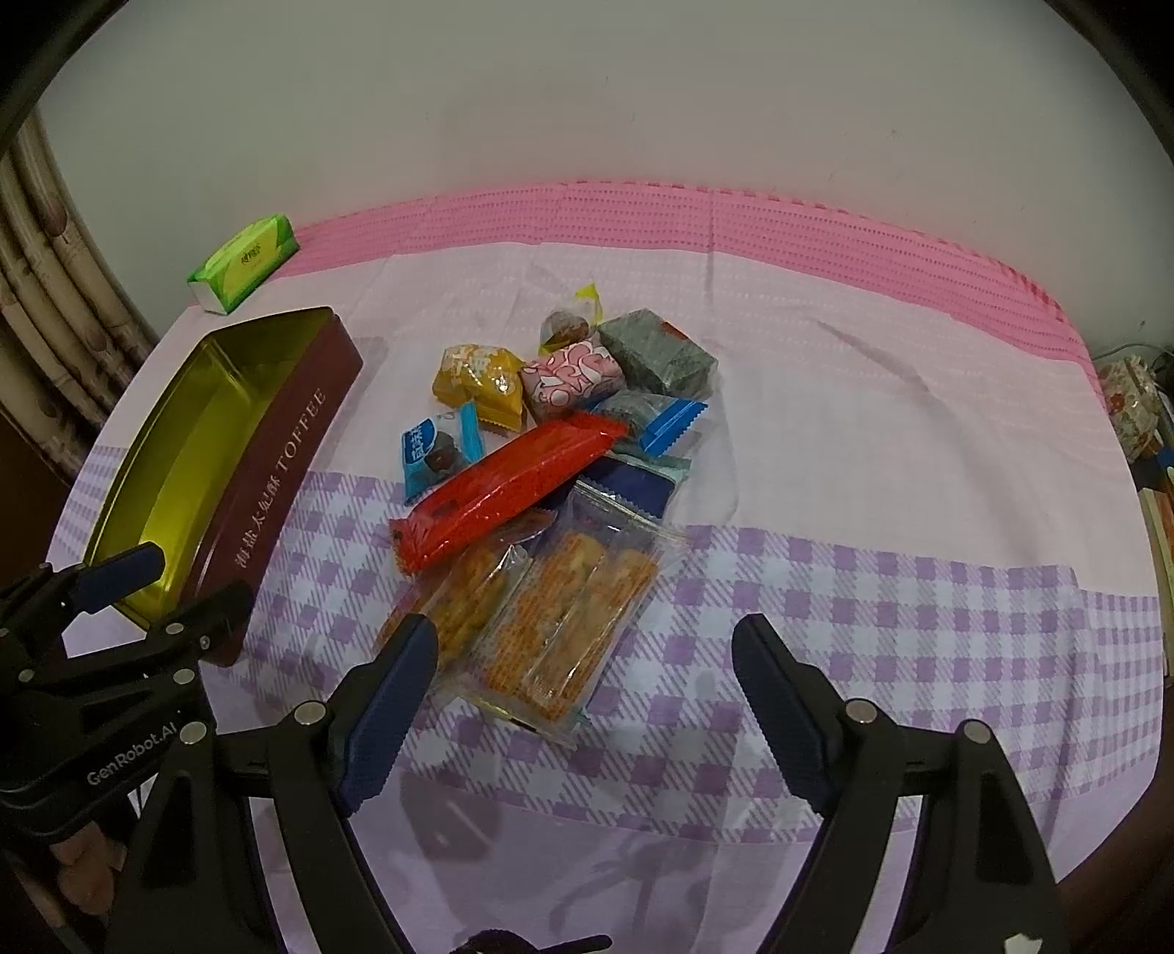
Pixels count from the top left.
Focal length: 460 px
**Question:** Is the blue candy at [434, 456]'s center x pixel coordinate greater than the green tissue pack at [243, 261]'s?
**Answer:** yes

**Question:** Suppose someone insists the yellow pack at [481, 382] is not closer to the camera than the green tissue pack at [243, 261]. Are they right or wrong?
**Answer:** wrong

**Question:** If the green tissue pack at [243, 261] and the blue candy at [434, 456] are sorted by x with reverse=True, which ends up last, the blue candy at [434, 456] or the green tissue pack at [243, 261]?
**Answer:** the green tissue pack

